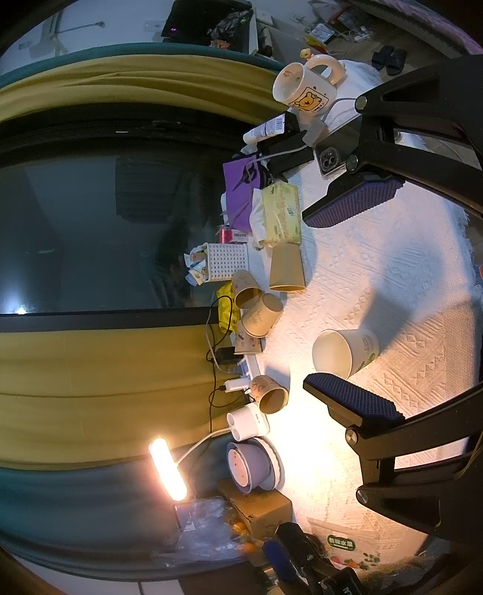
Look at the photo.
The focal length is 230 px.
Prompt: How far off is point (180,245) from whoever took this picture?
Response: roughly 765 millimetres

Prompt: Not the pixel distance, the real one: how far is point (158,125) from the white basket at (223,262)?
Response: roughly 724 millimetres

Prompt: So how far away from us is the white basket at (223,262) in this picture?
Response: roughly 584 millimetres

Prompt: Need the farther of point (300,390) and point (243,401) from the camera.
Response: point (243,401)

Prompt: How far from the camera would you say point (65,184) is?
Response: roughly 659 millimetres

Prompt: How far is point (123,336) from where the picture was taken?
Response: roughly 499 millimetres

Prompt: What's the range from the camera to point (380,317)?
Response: roughly 279 millimetres

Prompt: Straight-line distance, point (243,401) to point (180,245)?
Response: roughly 551 millimetres

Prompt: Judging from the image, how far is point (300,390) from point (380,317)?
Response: roughly 242 millimetres

